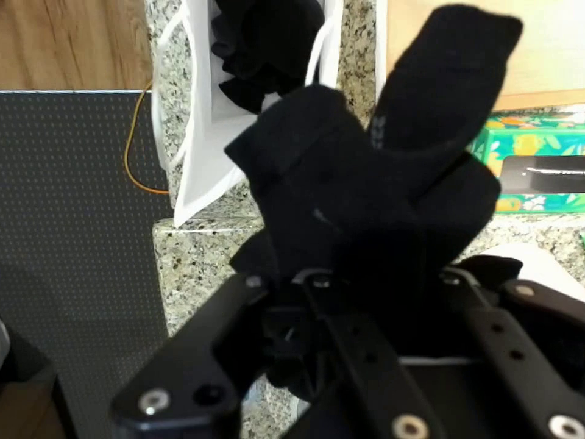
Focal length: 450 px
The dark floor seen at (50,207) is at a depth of 162.0 centimeters.
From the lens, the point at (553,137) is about 57.3 centimeters away.
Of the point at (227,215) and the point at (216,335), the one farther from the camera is the point at (227,215).
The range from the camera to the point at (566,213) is 62.2 centimeters.
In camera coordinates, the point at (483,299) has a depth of 11.8 centimeters.
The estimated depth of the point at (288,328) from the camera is 11.6 centimeters.
